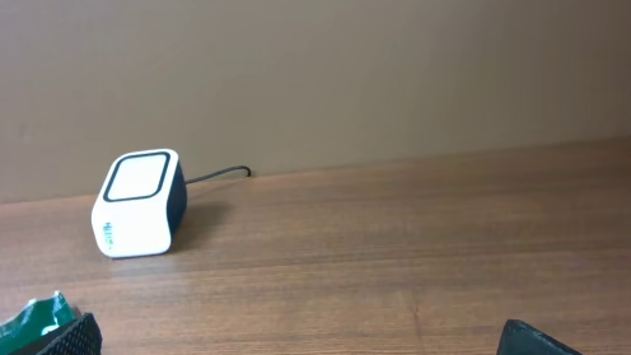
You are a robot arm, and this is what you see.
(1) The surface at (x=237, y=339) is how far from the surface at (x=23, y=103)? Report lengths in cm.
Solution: Just about 50.6 cm.
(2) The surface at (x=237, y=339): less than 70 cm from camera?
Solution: Yes.
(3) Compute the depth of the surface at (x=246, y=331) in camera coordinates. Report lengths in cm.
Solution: Depth: 34.2 cm.
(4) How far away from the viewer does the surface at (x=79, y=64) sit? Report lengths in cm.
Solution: That's 56.4 cm.
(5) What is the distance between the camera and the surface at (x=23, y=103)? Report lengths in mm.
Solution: About 588 mm.
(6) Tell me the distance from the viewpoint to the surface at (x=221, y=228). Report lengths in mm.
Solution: Close to 502 mm.
